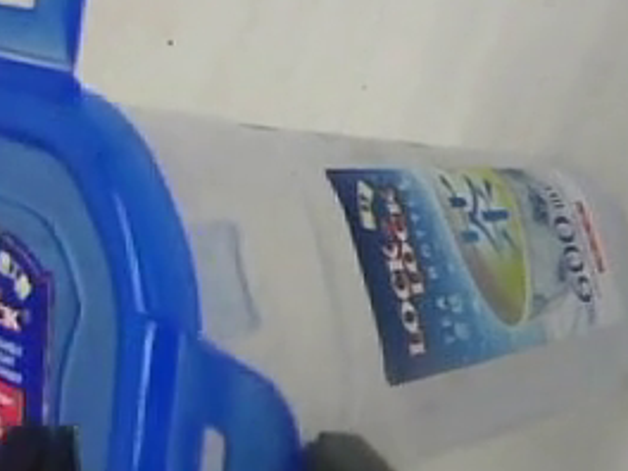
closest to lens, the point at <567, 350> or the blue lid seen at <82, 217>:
The blue lid seen at <82, 217>.
